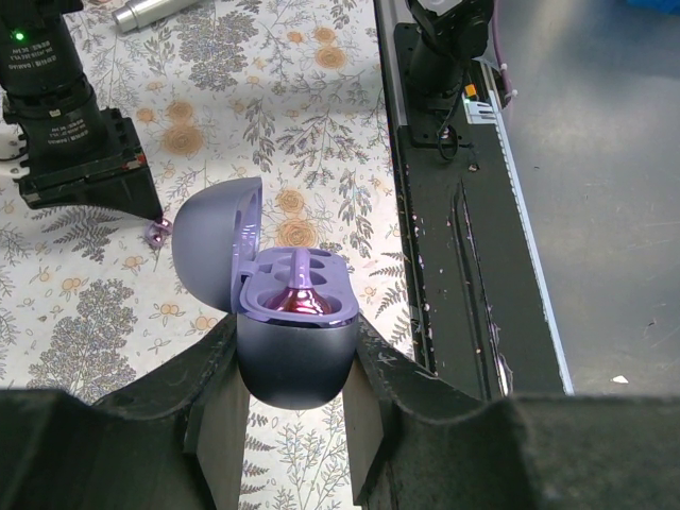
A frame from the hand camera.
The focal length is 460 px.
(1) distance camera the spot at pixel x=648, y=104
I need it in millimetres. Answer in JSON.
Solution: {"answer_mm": 620}
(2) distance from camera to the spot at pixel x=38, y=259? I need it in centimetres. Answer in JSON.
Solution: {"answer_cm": 41.3}
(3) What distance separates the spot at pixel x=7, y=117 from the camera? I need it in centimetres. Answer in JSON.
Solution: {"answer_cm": 30.9}
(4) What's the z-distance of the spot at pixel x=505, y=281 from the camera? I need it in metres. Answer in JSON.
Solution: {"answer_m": 0.474}
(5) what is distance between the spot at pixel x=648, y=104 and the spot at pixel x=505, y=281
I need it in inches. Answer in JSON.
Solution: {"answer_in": 13.8}
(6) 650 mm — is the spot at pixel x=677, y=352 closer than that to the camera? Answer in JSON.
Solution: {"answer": true}
